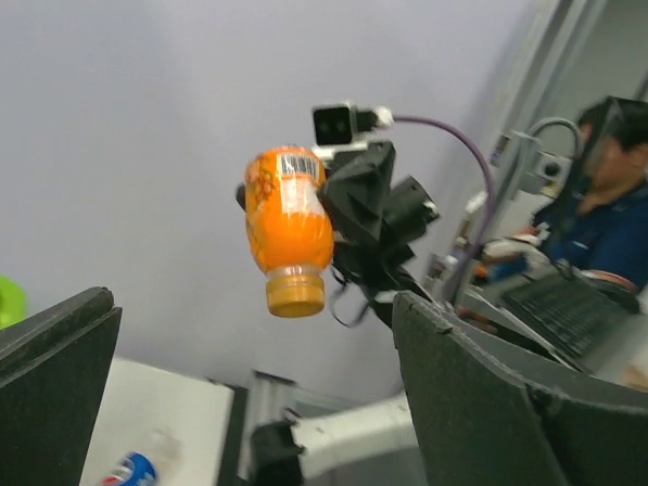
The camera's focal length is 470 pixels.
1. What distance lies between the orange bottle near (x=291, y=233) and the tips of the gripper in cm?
17.2 centimeters
